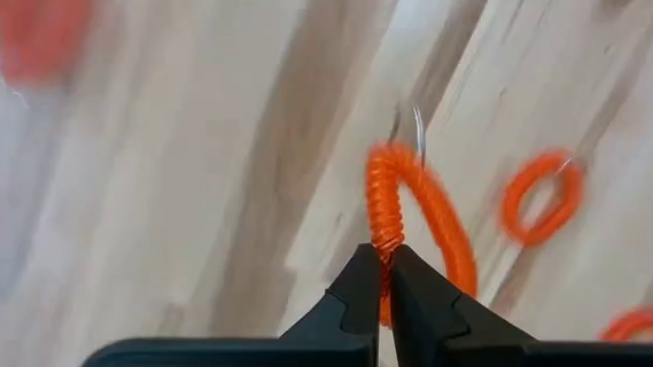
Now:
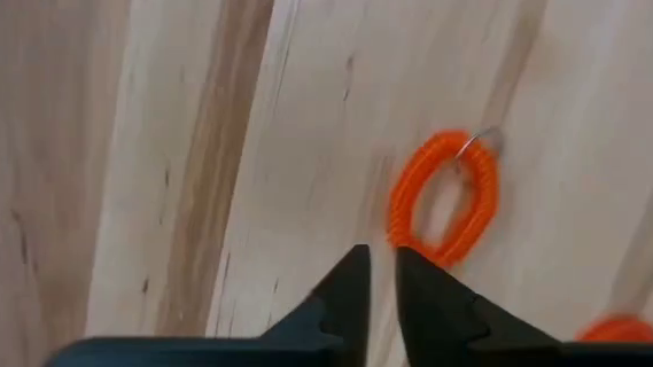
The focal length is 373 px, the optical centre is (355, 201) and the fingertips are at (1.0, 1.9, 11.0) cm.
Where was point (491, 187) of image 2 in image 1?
[576, 196]
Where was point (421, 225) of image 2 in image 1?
[523, 212]
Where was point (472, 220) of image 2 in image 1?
[556, 215]
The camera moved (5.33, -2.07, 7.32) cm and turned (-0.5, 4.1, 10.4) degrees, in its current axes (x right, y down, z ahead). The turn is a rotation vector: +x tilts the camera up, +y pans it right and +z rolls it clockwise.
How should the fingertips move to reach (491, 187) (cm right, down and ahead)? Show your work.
Match in image 1: (576, 196)
Lens distortion: small
Corrected for the turn = (576, 196) rotated by (0.5, -4.1, -10.4) degrees = (537, 157)
Parallax in x = 537 - 491 = 46 px
Pixels from centre = 537 - 355 = 182 px
Depth = (focal length * move right - pixels from centre * move ahead) / parallax = (373 * 5.33 - 182 * 7.32) / 46 = (1988.09 - 1332.24) / 46 = 655.85 / 46 = 14.3 cm
Right of the camera = (x - centre x) * depth / focal length = (491 - 355) * 14.3 / 373 = 5.2 cm
Down from the camera = (y - centre y) * depth / focal length = (187 - 201) * 14.3 / 373 = -0.5 cm
From the fingertips = (right, down, depth) - fingertips = (5.2, -0.5, 14.3) - (1.0, 1.9, 11.0) = (4.2, -2.4, 3.3) cm
Between the fingers? no
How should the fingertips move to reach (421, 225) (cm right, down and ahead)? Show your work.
Match in image 1: (523, 212)
Lens distortion: small
Corrected for the turn = (523, 212) rotated by (0.5, -4.1, -10.4) degrees = (491, 181)
Parallax in x = 491 - 421 = 70 px
Pixels from centre = 491 - 355 = 136 px
Depth = (focal length * move right - pixels from centre * move ahead) / parallax = (373 * 5.33 - 136 * 7.32) / 70 = (1988.09 - 995.52) / 70 = 992.57 / 70 = 14.2 cm
Right of the camera = (x - centre x) * depth / focal length = (421 - 355) * 14.2 / 373 = 2.5 cm
Down from the camera = (y - centre y) * depth / focal length = (225 - 201) * 14.2 / 373 = 0.9 cm
From the fingertips = (right, down, depth) - fingertips = (2.5, 0.9, 14.2) - (1.0, 1.9, 11.0) = (1.5, -1.0, 3.2) cm
Between the fingers? no
